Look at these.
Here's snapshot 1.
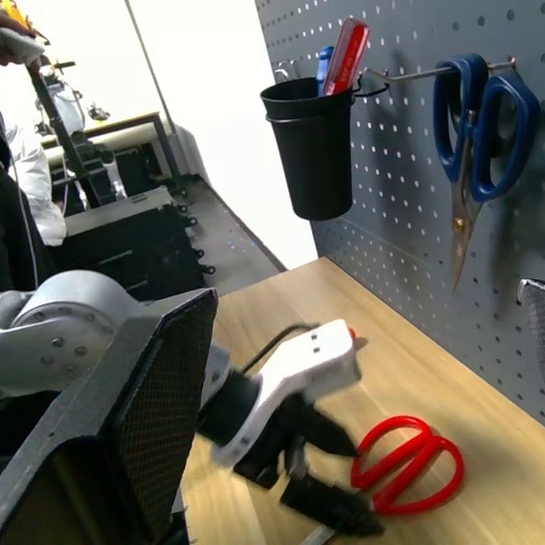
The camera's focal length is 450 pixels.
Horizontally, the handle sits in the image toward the right.
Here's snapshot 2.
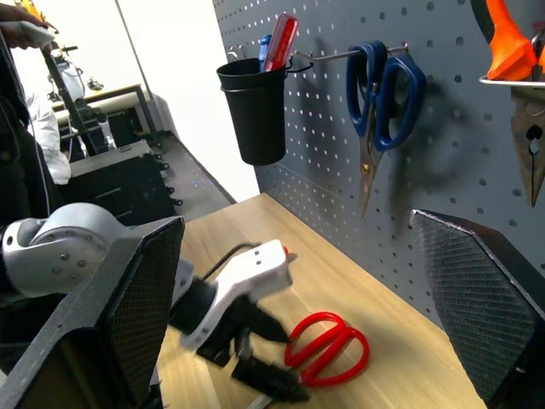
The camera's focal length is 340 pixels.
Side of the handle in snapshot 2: right.
